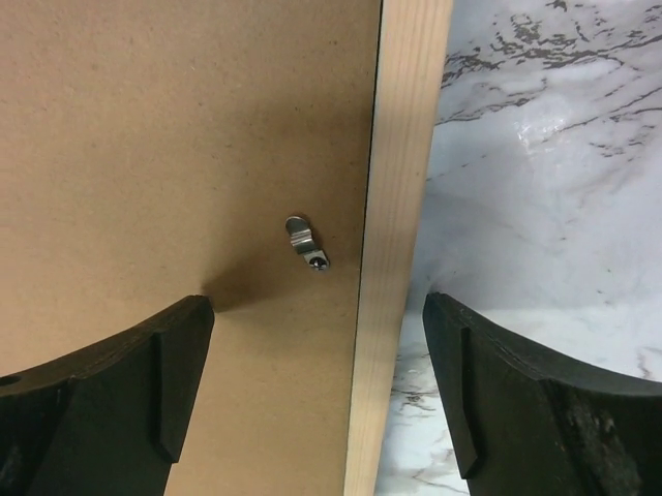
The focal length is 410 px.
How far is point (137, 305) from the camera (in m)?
0.160
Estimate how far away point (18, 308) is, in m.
0.167
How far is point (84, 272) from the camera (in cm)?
15.4
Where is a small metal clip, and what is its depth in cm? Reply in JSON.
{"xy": [297, 226], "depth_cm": 13.4}
